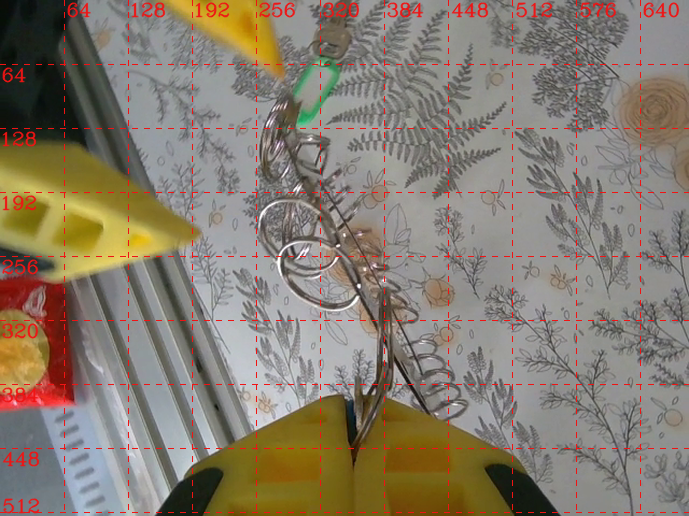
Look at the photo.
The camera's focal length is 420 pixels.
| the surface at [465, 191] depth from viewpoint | 25.9 cm. |
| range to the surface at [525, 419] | 24.8 cm. |
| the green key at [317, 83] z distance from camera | 27.3 cm. |
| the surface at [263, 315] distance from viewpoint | 28.4 cm. |
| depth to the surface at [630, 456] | 23.6 cm. |
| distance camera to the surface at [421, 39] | 26.7 cm. |
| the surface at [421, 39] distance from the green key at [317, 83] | 7.2 cm. |
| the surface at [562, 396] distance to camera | 24.4 cm. |
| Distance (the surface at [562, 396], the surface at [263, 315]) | 19.2 cm. |
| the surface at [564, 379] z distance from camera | 24.4 cm. |
